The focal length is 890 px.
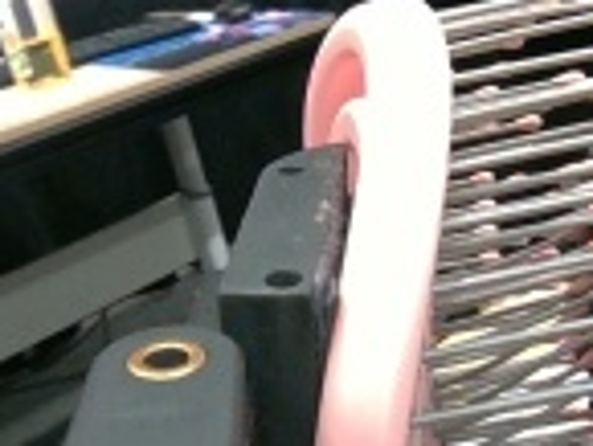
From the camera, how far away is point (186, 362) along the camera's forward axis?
3.14 inches

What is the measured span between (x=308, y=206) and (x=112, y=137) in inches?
42.43

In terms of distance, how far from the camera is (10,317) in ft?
5.59

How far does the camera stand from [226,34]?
1.47 meters

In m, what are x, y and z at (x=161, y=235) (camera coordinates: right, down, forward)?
(-0.266, 0.027, 1.856)

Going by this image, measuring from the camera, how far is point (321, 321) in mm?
84

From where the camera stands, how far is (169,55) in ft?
4.66

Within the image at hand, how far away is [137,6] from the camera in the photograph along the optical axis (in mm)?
1962

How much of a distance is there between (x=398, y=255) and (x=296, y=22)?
4.619 feet

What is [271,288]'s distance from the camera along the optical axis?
0.273ft

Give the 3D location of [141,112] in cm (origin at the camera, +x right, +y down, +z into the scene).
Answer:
(-19.4, -14.1, 118.3)

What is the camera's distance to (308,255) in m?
0.09

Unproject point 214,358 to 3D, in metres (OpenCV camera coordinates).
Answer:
(-0.007, 0.012, 0.078)

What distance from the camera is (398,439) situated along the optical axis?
0.264 ft
